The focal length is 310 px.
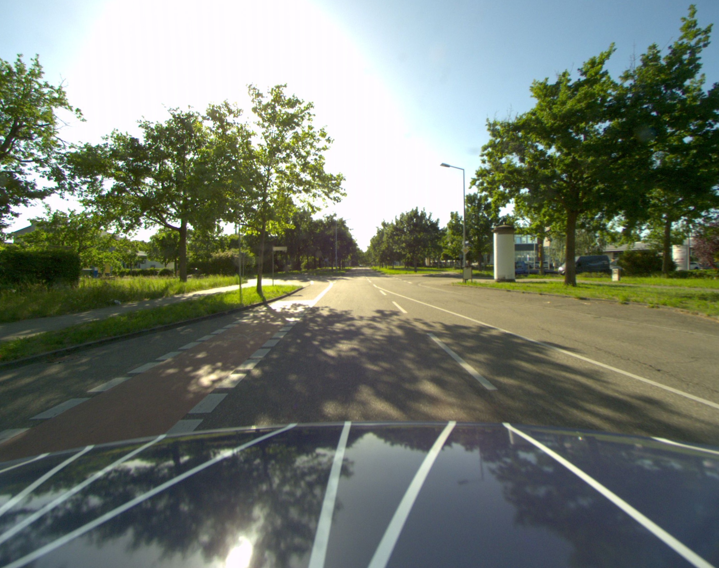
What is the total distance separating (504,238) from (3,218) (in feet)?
85.5

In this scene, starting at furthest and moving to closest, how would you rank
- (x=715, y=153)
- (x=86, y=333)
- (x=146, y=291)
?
(x=146, y=291) > (x=715, y=153) > (x=86, y=333)

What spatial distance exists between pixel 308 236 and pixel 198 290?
38.4 m

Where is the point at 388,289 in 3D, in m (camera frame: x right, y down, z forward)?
(1.82, 0.32, 20.31)

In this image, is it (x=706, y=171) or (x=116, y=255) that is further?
(x=116, y=255)

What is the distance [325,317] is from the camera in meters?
10.3

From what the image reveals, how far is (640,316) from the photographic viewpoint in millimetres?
10083

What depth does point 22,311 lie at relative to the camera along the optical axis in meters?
9.50

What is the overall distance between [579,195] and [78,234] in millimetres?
37016

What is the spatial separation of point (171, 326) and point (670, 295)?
60.8 feet

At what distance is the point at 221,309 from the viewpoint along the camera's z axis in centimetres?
1140

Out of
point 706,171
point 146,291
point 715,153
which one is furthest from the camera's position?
point 146,291

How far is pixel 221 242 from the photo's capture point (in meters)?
50.4

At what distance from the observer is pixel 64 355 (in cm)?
612

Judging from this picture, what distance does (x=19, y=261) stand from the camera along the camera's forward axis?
513 inches

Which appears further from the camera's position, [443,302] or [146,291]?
[146,291]

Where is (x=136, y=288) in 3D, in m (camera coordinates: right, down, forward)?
(-12.75, 0.23, 17.18)

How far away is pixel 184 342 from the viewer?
7352 millimetres

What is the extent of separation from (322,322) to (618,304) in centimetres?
1090

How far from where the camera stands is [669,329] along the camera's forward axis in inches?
324

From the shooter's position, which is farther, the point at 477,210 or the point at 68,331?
the point at 477,210

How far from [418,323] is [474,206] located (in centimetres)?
4231

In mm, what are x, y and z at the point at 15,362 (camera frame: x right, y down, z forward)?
(-6264, 1419, 5461)
